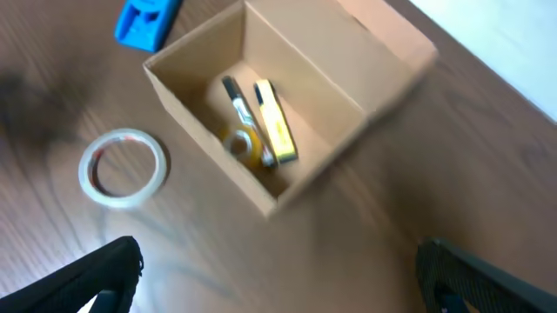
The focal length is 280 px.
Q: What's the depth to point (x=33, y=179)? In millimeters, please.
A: 320 mm
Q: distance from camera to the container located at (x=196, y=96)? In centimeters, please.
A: 37.9 cm
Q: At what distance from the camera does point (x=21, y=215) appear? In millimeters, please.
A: 307 mm
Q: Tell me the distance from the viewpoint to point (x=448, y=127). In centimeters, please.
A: 42.4 cm
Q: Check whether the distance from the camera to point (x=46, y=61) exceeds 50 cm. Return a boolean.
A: false
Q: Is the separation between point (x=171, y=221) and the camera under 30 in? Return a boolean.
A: true
